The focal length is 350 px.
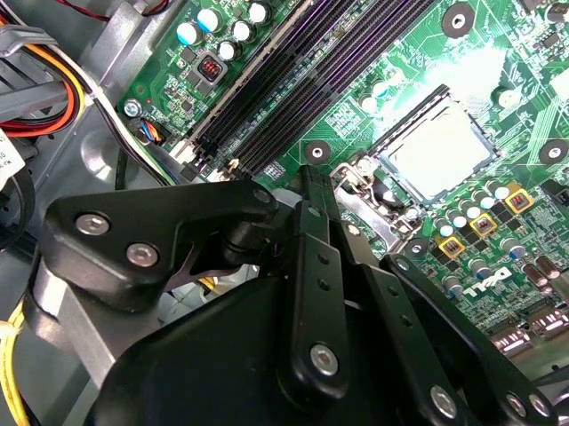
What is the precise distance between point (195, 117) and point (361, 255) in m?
0.10

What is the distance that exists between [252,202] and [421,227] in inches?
4.25

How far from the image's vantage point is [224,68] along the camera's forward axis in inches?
5.48

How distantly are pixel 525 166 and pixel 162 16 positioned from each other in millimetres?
174

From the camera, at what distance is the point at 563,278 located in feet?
0.60

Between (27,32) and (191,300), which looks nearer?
(27,32)

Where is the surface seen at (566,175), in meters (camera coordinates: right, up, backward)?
(0.131, 0.016, -0.161)

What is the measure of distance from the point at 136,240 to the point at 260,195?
45mm

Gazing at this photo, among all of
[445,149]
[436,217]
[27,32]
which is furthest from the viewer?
[436,217]

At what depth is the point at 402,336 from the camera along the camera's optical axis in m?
0.08

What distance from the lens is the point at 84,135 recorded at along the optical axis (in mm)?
176

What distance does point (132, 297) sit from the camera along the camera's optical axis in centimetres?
7.0

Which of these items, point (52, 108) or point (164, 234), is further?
point (52, 108)

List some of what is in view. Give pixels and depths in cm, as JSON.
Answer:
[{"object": "cpu", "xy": [441, 149], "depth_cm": 15.3}, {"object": "green board", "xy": [343, 122], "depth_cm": 15.5}]

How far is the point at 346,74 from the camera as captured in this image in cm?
14.1

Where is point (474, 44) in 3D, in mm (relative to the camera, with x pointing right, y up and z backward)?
(75, 66, -137)

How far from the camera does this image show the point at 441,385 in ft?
0.23

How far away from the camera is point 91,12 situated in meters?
0.15
